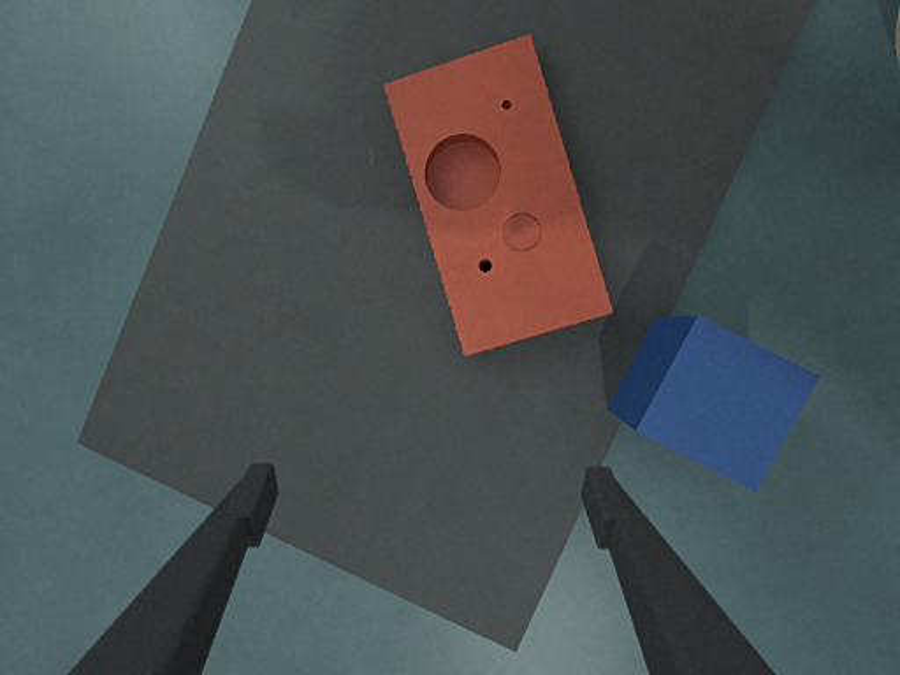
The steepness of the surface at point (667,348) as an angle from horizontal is 90°.
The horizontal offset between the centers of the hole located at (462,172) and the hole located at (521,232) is 0.044 metres.
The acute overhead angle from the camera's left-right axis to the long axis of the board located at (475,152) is 73°.
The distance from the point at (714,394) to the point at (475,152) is 0.171 metres.
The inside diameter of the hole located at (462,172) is 0.040 metres.
